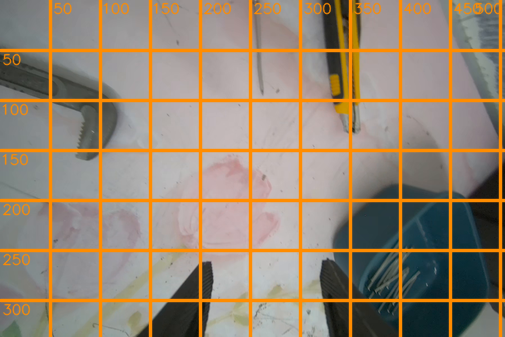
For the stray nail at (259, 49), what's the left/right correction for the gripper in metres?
0.006 metres to the left.
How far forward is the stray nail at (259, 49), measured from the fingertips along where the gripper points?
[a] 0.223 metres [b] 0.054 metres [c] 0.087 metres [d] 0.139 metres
d
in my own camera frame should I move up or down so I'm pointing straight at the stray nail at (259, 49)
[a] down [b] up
b
